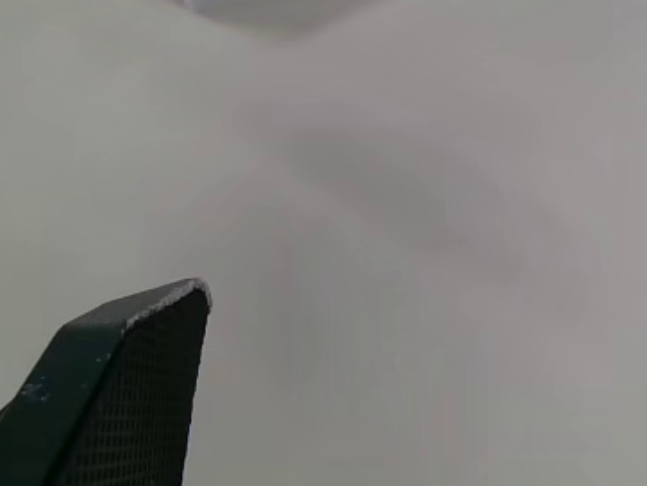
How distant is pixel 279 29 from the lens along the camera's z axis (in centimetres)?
29.2

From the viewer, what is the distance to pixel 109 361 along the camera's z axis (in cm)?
7.0

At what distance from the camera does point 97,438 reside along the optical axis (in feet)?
0.22

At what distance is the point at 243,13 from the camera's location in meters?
0.30

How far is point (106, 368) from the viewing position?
0.227ft
